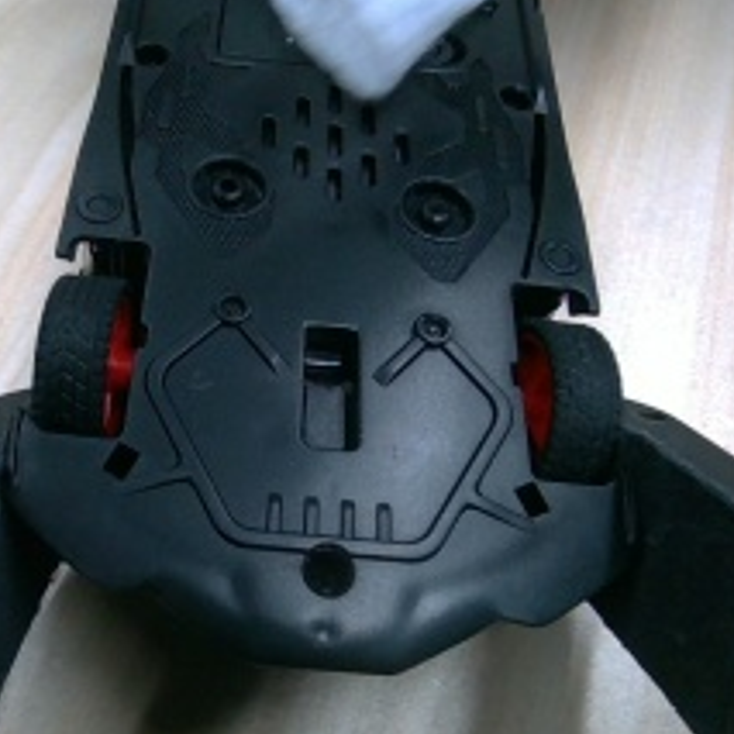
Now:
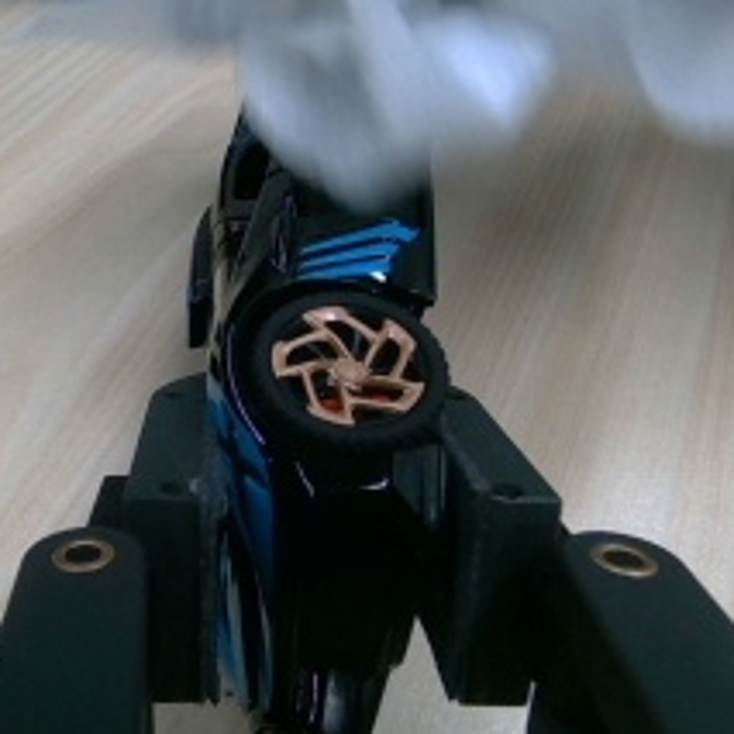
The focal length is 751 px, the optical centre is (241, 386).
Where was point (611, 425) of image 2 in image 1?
[626, 239]
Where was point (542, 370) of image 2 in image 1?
hidden
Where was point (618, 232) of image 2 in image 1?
[620, 17]
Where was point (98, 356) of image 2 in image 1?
[22, 219]
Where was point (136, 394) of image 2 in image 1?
hidden
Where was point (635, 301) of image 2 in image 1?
[644, 95]
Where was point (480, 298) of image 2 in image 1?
hidden
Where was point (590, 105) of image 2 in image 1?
out of view
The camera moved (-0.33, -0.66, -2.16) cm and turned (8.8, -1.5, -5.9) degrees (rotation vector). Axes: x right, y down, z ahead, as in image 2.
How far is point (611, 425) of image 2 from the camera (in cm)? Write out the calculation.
Match in image 1: (626, 239)
Lens distortion: small
Without the rotation = (626, 239) rotated by (-8.8, 1.5, 5.9) degrees = (653, 396)
Shift in x = 653 - 611 = 42 px
Pixels from centre = 653 - 241 = 412 px
Depth = (focal length × move right - pixels from centre × move ahead) / shift = (751 × (-0.33) - 412 × (-2.16)) / 42 = (-247.83 - (-889.92)) / 42 = 642.09 / 42 = 15.3 cm
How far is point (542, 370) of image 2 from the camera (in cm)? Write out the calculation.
Match in image 1: hidden, so can't triangulate
Depth ≈ 16.5 cm
